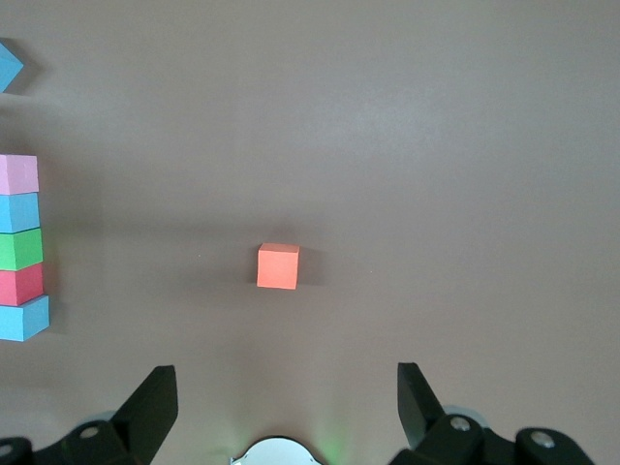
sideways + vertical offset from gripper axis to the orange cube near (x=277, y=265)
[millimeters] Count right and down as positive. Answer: (-40, 40)
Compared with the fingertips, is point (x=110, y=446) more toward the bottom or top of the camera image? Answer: Bottom
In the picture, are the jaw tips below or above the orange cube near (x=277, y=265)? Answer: Below
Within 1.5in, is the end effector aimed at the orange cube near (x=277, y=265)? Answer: No
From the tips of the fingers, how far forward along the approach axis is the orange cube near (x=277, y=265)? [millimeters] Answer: 426
